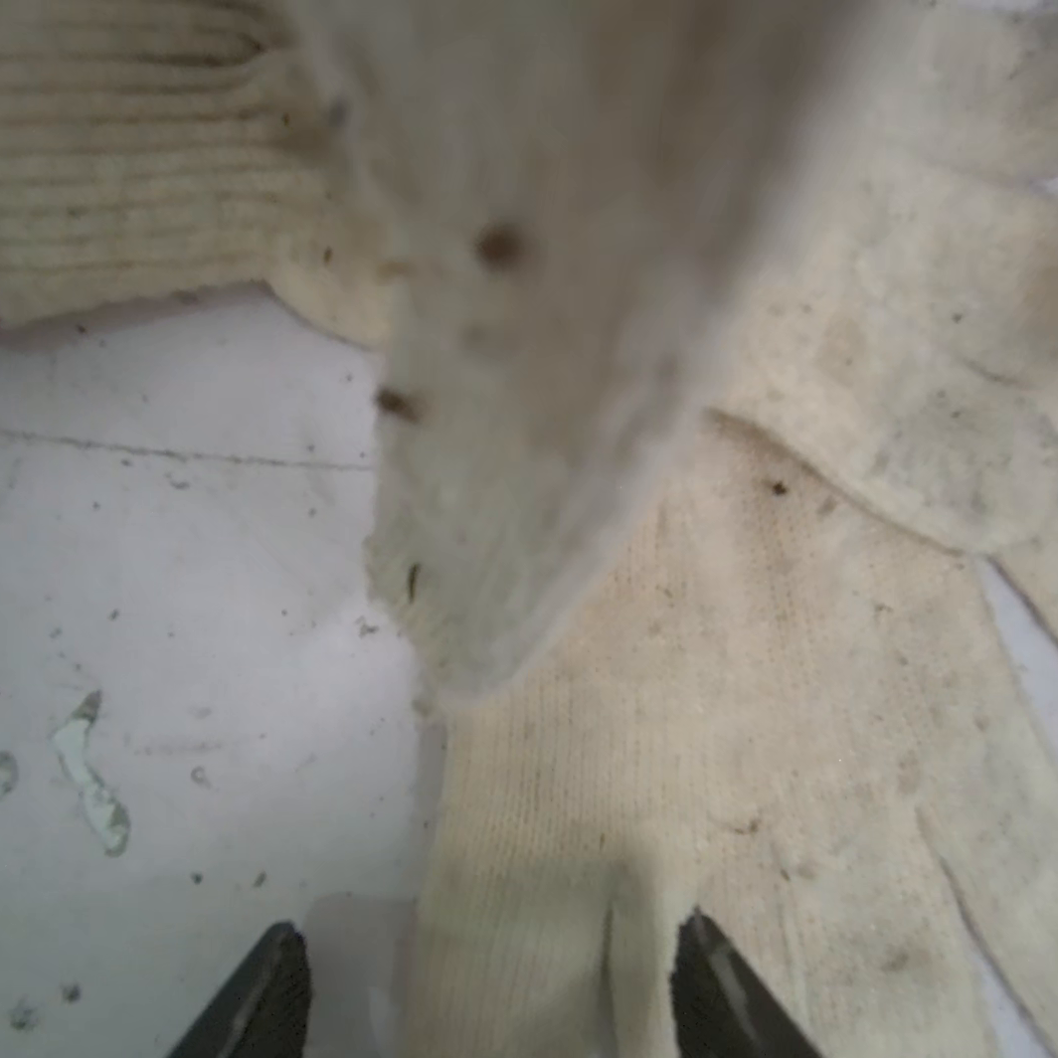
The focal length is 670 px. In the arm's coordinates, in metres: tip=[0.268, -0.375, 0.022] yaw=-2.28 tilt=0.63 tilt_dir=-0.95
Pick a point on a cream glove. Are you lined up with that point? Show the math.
Cream glove: at (740, 723)
Where the gripper would land if lowered vertically: (483, 939)
Gap right in the picture ≈ 0.044 m
Gap up in the picture ≈ 0.030 m
Picture right, in the arm's axes = (cos(yaw), sin(yaw)) = (cos(-2.28), sin(-2.28)) = (-0.651, -0.759)
Picture up, in the arm's axes = (-sin(yaw), cos(yaw)) = (0.759, -0.651)
Move = gap right × picture right + gap up × picture up = 0.044 × (-0.651, -0.759) + 0.030 × (0.759, -0.651) = (-0.006, -0.053) m
Goal = tip + move = (0.268, -0.375) + (-0.006, -0.053) = (0.262, -0.428) m
Distance to move = √((-0.006)² + (-0.053)²) = 0.053 m
Lined up (within 0.02 m)? 0.053 ≥ 0.02, so no
